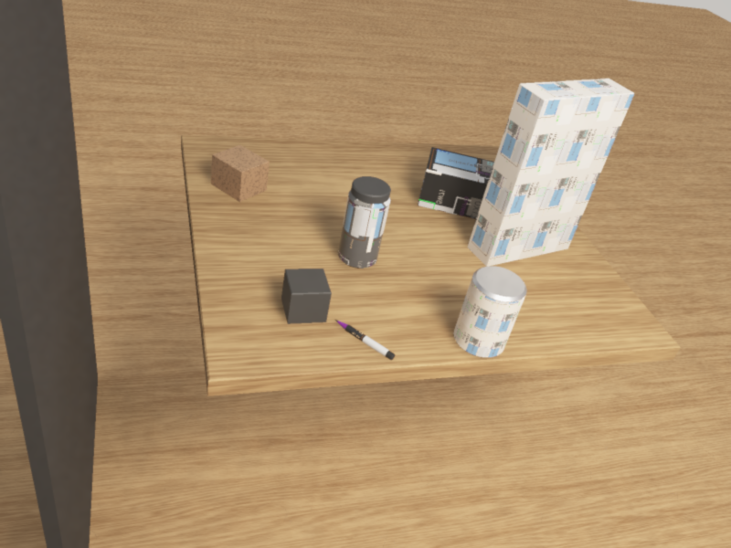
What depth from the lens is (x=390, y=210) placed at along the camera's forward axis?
3.983 feet

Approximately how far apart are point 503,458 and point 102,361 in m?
1.018

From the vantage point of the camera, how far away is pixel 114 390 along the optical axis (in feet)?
5.338

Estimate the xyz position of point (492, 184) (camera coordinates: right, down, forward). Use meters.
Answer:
(0.200, -0.142, 1.076)

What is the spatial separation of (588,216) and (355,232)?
1.926 meters

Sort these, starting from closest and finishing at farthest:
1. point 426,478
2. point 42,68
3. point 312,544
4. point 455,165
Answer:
point 42,68 < point 455,165 < point 312,544 < point 426,478

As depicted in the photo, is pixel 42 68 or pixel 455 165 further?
pixel 455 165

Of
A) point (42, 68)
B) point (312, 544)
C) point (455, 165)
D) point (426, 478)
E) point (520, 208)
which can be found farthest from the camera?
point (426, 478)

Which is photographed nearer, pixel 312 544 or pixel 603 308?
pixel 603 308

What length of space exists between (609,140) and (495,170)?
189mm

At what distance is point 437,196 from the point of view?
1.226m

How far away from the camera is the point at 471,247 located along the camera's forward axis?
3.769 ft

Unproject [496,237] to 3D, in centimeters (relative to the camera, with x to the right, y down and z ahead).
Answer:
(20.9, -5.8, 108.9)

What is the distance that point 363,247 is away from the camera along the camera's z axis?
1030mm

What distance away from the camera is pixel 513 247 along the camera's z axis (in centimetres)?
112.9

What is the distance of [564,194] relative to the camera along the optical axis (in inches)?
43.63

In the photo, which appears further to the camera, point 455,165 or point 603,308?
point 455,165

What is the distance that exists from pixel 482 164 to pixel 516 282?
15.75 inches

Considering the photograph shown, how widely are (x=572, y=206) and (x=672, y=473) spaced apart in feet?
3.105

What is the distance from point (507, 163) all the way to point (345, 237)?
0.889ft

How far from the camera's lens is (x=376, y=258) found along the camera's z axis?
41.83 inches

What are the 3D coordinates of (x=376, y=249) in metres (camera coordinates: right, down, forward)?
(0.018, -0.037, 1.048)

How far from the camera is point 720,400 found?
6.465ft
